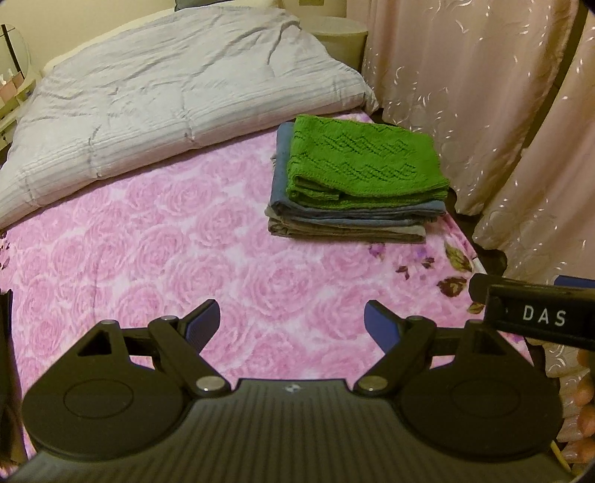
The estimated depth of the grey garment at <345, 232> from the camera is 19.7 inches.
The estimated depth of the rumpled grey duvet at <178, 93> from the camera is 28.9 inches.
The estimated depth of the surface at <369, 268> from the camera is 19.5 inches.
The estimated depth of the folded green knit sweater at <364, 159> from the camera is 18.6 inches.
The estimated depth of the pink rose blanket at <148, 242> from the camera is 22.3 inches.
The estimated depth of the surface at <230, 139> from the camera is 28.1 inches.
